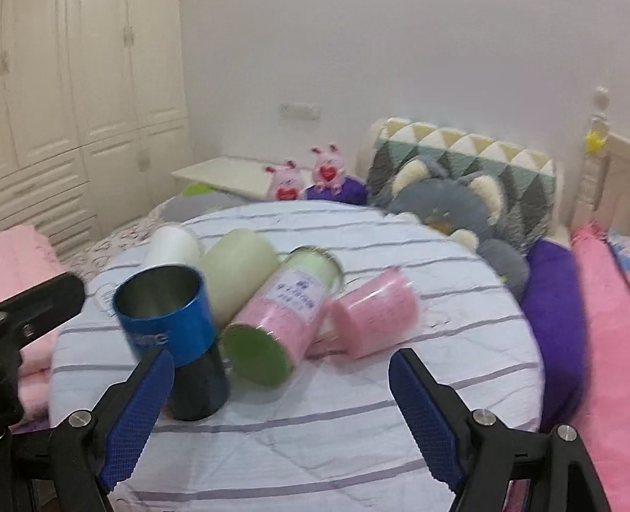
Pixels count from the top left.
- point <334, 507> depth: 0.165 m
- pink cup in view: yes
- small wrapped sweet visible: no
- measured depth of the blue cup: 0.178 m
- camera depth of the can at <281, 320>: 0.245 m
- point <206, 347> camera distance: 0.204 m
